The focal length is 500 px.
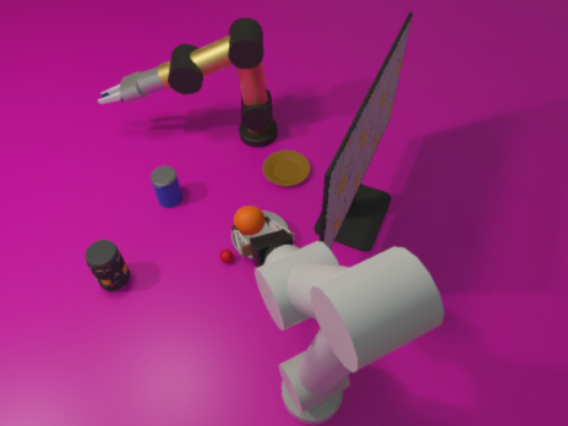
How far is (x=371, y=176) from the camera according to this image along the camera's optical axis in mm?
1512

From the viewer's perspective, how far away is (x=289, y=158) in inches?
61.02

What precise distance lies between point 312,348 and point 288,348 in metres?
0.421

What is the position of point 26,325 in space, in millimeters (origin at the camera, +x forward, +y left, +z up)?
(1242, 640, -277)

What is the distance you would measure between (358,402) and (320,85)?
42.79 inches

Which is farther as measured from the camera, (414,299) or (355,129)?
(355,129)

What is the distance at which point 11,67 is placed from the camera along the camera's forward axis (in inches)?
72.76

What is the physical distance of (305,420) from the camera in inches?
42.66

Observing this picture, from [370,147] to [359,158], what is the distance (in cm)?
12.9

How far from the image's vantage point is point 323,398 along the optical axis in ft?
3.338

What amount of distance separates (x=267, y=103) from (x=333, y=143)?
10.12 inches

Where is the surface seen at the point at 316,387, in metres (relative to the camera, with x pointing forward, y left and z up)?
(0.929, -0.060, -0.319)

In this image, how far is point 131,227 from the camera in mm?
1412

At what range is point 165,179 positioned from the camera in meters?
1.372

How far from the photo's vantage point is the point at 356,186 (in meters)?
1.276

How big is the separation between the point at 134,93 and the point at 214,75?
1.579 feet

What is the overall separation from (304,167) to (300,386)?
71.7cm

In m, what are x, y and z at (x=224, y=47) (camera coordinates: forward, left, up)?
(1.312, 0.159, 0.445)

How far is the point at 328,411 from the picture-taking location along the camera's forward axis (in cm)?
108.4
